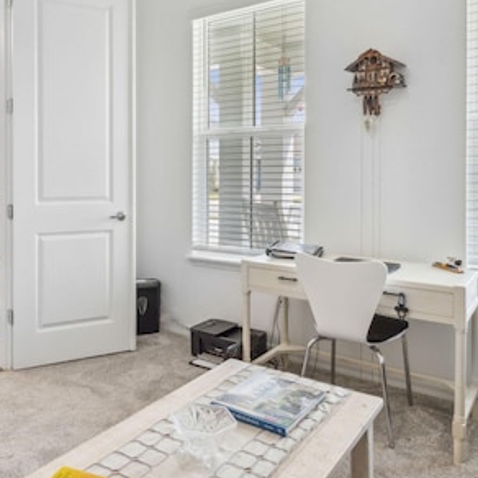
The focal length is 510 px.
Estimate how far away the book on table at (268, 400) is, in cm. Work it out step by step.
Edge pixels: (212, 402), (325, 392)
Real size ≈ 33.7 cm
Size in the image = √((325 − 212)² + (402 − 392)²) = 113 px
Depth = focal length × real size ÷ size in the image = 510 × 33.7 ÷ 113 = 152.1 cm
